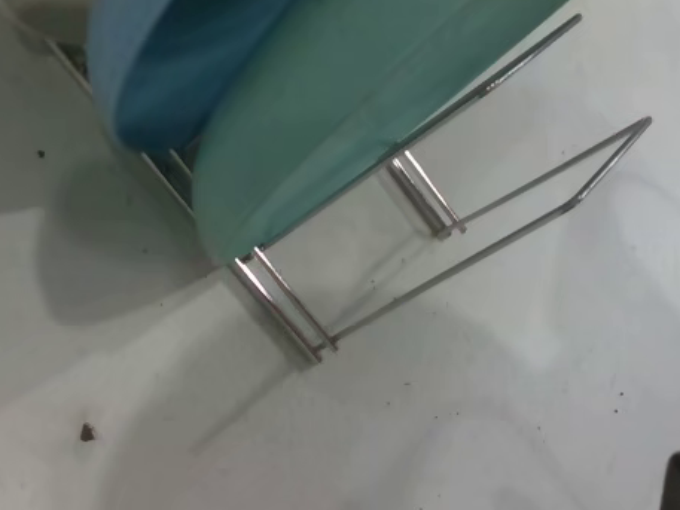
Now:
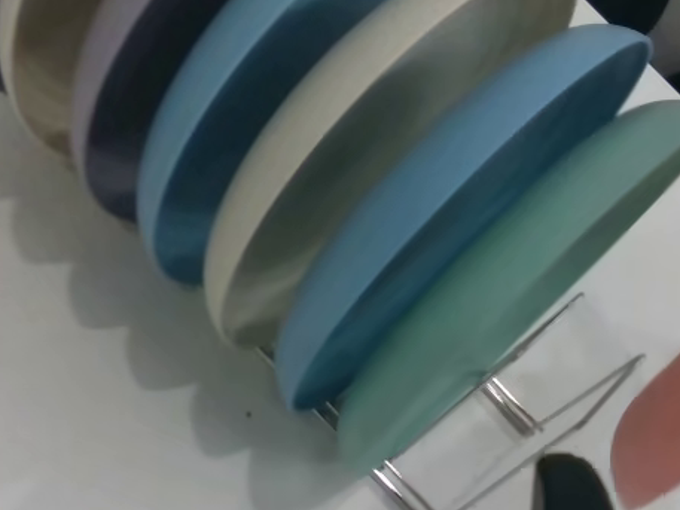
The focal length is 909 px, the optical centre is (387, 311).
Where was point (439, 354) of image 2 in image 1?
[409, 19]
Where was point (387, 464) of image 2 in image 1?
[257, 253]
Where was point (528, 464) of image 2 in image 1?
[443, 280]
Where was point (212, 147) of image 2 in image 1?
out of view
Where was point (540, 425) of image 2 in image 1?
[462, 224]
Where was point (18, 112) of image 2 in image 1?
out of view
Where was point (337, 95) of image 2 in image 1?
out of view
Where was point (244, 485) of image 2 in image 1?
[29, 262]
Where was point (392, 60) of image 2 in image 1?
out of view
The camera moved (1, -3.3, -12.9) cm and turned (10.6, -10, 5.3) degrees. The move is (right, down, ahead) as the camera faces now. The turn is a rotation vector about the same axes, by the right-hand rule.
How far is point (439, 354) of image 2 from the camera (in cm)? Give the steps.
In image 1: (409, 19)
Lens distortion: small
With the camera's turn undone = (409, 19) rotated by (-10.6, 10, -5.3) degrees = (547, 185)
Disparity in y = 185 - 354 = -169 px
Pixels from centre = 185 - 311 = -126 px
Depth = (focal length * move down - pixels from centre * move ahead) / disparity = (909 * (-3.3) - (-126) * (-12.9)) / (-169) = (-2999.7 - 1625.4) / (-169) = -4625.1 / (-169) = 27.4 cm
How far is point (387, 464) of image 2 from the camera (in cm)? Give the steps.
In image 1: (257, 253)
Lens distortion: small
With the camera's turn undone = (257, 253) rotated by (-10.6, 10, -5.3) degrees = (419, 427)
Disparity in y = 427 - 464 = -37 px
Pixels from centre = 427 - 311 = 116 px
Depth = (focal length * move down - pixels from centre * move ahead) / disparity = (909 * (-3.3) - 116 * (-12.9)) / (-37) = (-2999.7 - (-1496.4)) / (-37) = -1503.3 / (-37) = 40.6 cm
